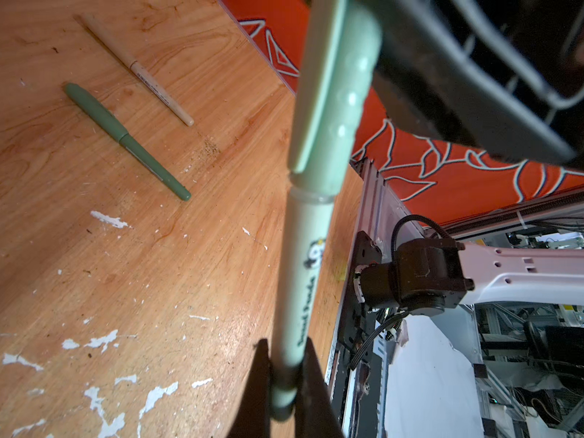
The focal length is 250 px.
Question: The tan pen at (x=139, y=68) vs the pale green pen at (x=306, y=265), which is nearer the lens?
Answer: pale green pen

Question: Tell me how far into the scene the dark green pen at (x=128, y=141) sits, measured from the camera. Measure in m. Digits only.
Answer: 0.227

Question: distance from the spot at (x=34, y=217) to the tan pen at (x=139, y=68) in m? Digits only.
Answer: 0.175

